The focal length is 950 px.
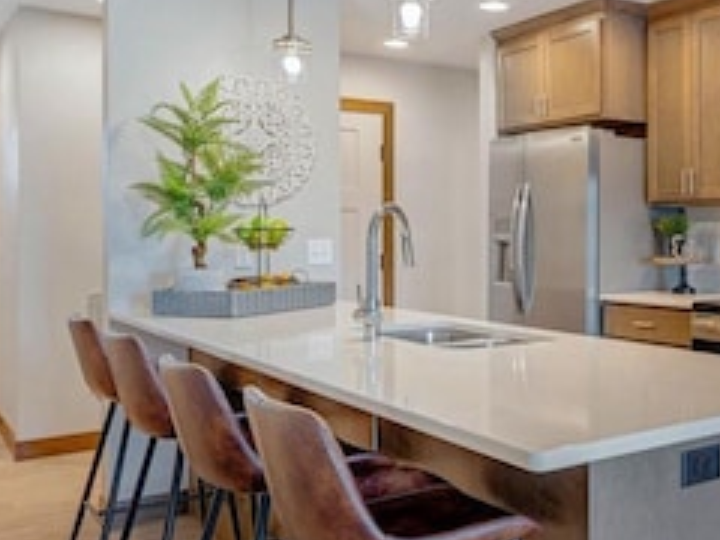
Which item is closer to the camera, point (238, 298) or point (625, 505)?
point (625, 505)

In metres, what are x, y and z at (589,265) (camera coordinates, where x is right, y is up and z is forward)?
(1.11, 0.02, 4.45)

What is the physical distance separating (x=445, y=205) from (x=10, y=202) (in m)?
2.56

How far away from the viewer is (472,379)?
6.78ft

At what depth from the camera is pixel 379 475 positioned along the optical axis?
6.81 ft

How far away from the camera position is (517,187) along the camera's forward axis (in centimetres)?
492

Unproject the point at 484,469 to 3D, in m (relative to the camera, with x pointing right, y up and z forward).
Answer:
(0.27, -0.42, 1.98)

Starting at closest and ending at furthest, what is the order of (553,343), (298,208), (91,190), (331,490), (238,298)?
1. (331,490)
2. (553,343)
3. (238,298)
4. (298,208)
5. (91,190)

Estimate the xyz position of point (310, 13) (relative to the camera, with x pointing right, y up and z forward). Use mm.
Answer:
(-192, 1154, 4435)

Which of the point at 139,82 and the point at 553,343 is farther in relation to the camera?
the point at 139,82

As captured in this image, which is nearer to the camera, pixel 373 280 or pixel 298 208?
pixel 373 280

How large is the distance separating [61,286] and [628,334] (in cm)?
302

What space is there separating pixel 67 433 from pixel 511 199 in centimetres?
264

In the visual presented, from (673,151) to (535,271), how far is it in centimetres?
92

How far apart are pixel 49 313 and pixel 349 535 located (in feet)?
13.5

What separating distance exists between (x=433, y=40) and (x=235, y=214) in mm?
2013

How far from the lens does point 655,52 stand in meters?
4.54

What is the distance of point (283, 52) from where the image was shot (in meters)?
3.77

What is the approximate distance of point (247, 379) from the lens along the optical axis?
3262 mm

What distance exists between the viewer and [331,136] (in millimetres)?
4437

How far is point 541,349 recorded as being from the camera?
2561 mm

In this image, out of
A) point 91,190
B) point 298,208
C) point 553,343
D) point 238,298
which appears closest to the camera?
point 553,343

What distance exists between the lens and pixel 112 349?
9.55 feet
